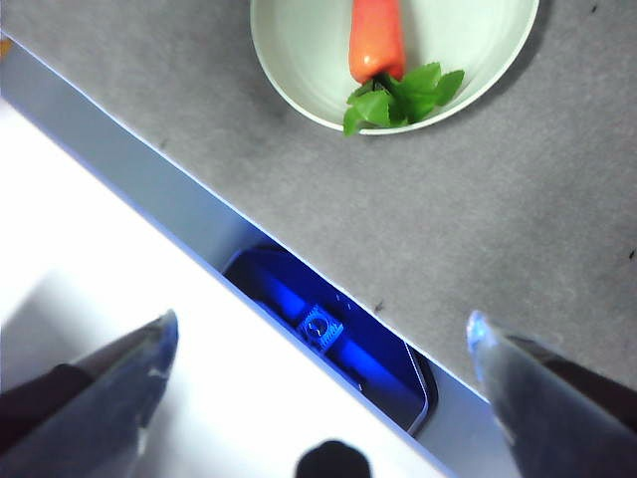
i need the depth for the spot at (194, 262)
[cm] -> 35.7
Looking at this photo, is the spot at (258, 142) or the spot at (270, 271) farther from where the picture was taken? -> spot at (270, 271)
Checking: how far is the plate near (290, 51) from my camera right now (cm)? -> 35.5
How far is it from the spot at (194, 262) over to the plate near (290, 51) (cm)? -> 18.3
